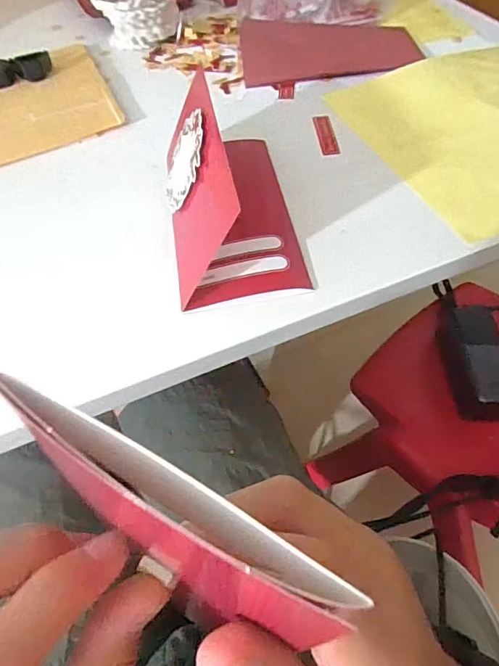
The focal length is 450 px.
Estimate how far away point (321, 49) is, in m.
0.464
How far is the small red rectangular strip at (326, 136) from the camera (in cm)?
39.4
